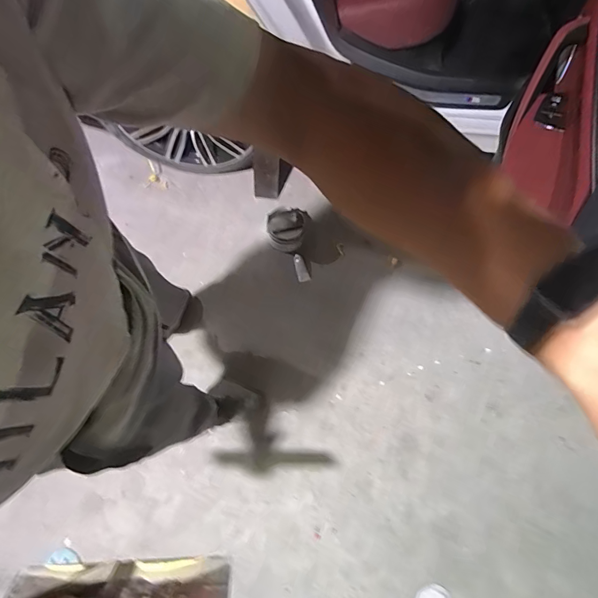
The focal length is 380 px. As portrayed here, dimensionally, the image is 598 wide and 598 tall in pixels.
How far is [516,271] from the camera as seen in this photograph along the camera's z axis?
0.595 ft

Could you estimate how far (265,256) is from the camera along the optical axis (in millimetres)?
1495

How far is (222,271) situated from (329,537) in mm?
978

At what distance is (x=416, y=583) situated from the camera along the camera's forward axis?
3.890 ft

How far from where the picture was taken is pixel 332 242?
59.74 inches

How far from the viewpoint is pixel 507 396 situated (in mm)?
1381

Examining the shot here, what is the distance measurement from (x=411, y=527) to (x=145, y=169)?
1.587 meters

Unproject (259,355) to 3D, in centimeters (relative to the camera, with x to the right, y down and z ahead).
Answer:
(-14.4, 20.6, 138.9)

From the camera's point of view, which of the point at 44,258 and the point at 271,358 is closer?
the point at 44,258

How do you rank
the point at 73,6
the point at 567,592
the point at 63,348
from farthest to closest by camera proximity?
1. the point at 567,592
2. the point at 63,348
3. the point at 73,6

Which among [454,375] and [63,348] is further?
[454,375]

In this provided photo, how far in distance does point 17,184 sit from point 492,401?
58.96 inches

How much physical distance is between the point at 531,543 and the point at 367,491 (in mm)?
545

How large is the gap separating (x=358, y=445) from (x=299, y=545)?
356mm

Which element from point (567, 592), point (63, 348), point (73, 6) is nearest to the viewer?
point (73, 6)

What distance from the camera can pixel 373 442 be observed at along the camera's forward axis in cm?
131.8

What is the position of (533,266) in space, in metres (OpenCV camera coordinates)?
(0.108, -0.015, 0.177)

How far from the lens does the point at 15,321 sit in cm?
23.5

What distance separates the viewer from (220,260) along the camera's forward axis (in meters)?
1.471

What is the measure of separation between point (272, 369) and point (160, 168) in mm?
910

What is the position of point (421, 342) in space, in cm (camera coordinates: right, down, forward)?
(45.5, 16.2, 142.3)

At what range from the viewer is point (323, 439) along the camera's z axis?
1.314 metres

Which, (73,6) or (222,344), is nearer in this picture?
(73,6)
